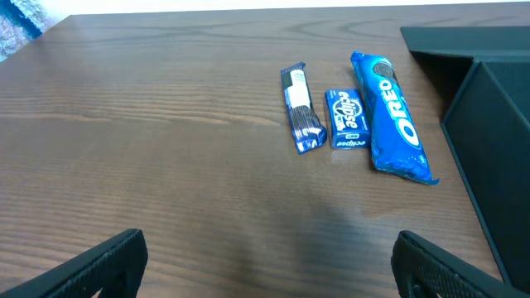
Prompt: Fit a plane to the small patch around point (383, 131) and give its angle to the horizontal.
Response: 36°

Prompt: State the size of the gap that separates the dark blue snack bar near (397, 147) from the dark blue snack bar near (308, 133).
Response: 4.0 centimetres

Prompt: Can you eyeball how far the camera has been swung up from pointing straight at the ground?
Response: 42°

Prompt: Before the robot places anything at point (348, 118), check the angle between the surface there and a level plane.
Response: 1°

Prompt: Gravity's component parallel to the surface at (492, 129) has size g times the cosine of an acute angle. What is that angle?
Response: 1°

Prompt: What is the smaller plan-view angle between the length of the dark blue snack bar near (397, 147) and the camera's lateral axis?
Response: 88°

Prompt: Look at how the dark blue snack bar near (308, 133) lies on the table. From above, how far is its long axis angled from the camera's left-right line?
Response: 84°

